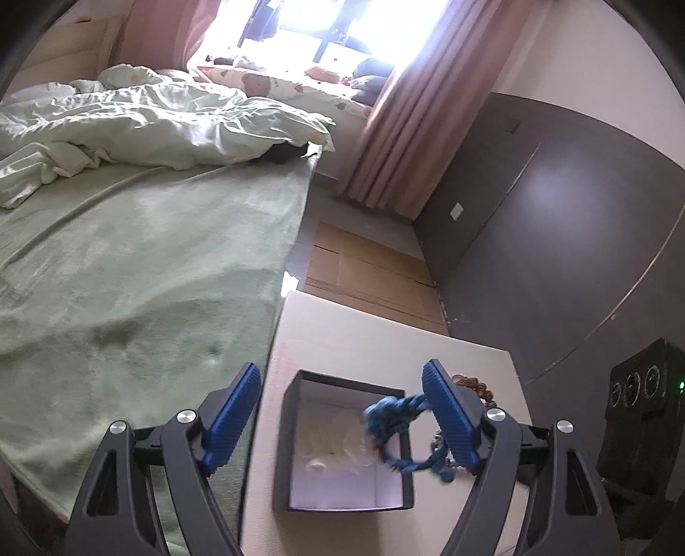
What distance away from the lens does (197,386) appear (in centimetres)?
21.0

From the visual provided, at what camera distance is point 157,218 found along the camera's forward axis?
0.33 m

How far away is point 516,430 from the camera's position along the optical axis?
6.1cm

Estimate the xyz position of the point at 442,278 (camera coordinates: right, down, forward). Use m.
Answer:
(0.535, -0.082, 1.354)

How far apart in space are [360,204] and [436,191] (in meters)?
0.54

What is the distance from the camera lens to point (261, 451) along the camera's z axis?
198 mm

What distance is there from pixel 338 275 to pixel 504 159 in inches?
40.36

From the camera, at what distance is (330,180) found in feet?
5.49

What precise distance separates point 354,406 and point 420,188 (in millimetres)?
1658

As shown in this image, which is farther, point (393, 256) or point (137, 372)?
point (393, 256)

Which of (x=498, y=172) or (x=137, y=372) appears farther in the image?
(x=498, y=172)

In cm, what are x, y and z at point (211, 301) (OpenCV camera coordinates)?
(-15.2, 1.0, 27.8)

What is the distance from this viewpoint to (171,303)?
0.25m

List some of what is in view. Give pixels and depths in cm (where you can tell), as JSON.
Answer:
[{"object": "dark wall panel", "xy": [557, 240], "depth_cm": 68.8}, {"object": "green blanket", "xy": [129, 265], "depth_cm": 25.3}, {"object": "clear plastic bag", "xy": [330, 445]}, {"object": "box", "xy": [296, 449]}, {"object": "bracelet", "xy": [398, 432]}]

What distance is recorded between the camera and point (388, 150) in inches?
55.21

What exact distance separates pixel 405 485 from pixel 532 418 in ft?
2.41

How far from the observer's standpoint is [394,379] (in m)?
0.32
